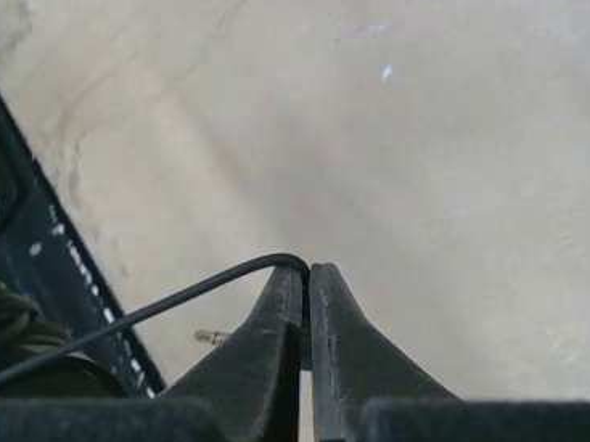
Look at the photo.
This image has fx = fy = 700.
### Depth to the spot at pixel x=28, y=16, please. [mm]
488 millimetres.

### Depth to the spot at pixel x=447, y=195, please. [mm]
310 millimetres.

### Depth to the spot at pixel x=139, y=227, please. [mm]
434 millimetres.

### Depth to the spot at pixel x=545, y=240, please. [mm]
285 millimetres.

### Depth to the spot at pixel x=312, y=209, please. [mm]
355 millimetres.

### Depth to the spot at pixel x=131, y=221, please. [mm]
437 millimetres.

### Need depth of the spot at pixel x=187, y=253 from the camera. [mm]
410 millimetres.

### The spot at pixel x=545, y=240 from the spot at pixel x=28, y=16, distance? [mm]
384 millimetres.

